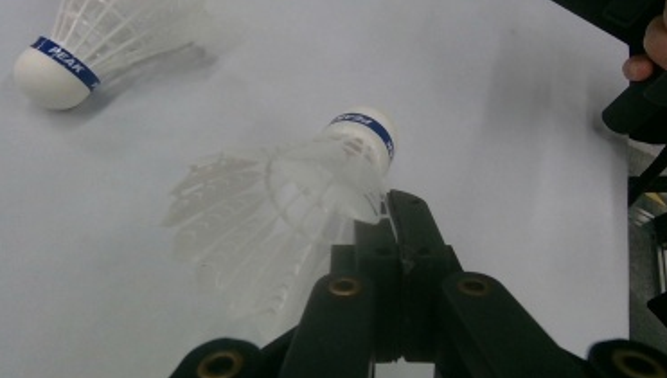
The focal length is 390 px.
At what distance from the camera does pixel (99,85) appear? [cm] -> 19.0 cm
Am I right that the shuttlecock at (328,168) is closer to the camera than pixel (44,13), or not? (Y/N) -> Y
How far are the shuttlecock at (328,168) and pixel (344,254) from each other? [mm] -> 26 mm
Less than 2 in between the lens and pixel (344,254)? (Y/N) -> N
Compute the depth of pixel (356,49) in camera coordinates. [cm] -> 25.2 cm
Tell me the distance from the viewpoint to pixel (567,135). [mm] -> 265 mm
